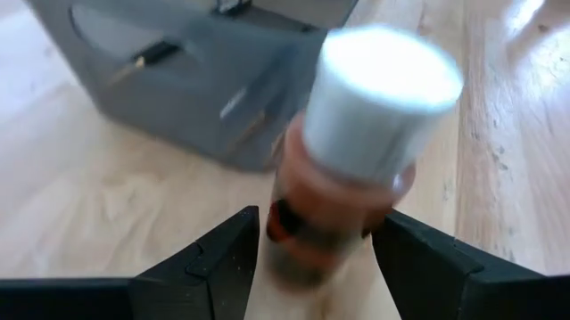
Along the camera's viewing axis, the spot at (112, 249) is 125 mm out.
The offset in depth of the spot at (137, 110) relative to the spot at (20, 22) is -50 mm.
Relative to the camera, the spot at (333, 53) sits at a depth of 65 mm.
